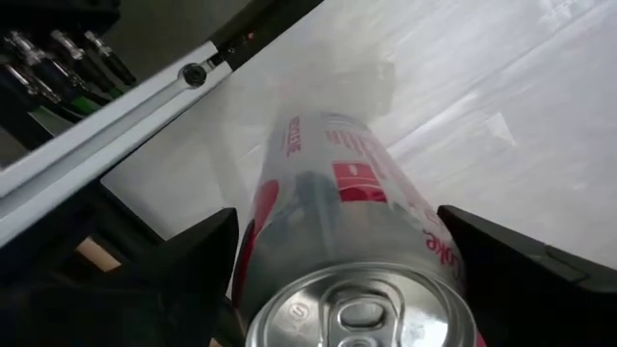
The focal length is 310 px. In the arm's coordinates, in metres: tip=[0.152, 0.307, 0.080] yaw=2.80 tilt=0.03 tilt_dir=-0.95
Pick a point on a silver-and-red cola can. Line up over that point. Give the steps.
Silver-and-red cola can: at (357, 193)
Going straight down, the gripper lands at: (336, 227)
Offset right in the image ~ 0.004 m
Offset up in the image ~ 0.022 m
Image right, in the arm's axes = (cos(yaw), sin(yaw)) = (cos(2.80), sin(2.80)) = (-0.942, 0.335)
Image up, in the arm's axes = (-sin(yaw), cos(yaw)) = (-0.335, -0.942)
Move = offset right * image right + offset up * image up = 0.004 * (-0.942, 0.335) + 0.022 * (-0.335, -0.942) = (-0.011, -0.019) m
New position = tip + move = (0.152, 0.307) + (-0.011, -0.019) = (0.141, 0.288) m
Length of the move = sqrt((-0.011)**2 + (-0.019)**2) = 0.022 m
Lined up to begin with (within 0.02 m)? 0.022 >= 0.02, so no
